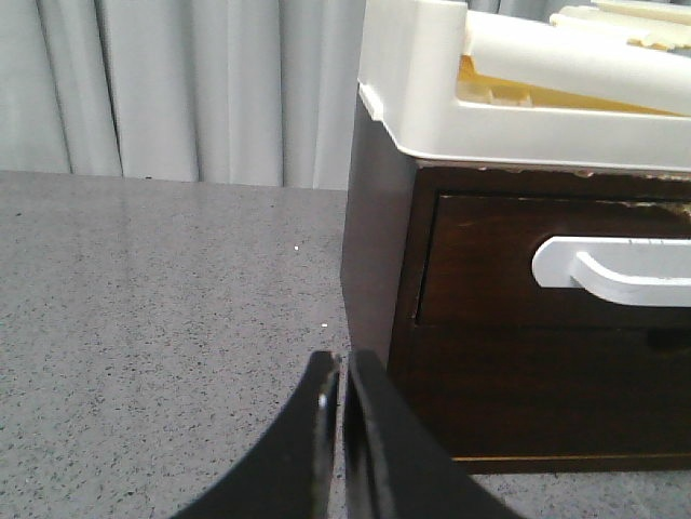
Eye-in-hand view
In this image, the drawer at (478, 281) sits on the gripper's right.
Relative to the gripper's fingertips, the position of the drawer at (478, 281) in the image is higher.
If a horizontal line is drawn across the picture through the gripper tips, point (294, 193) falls above it.
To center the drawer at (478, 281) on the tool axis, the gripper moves 7.4 centimetres right and 5.1 centimetres down.
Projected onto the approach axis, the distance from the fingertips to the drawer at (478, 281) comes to 16.2 centimetres.
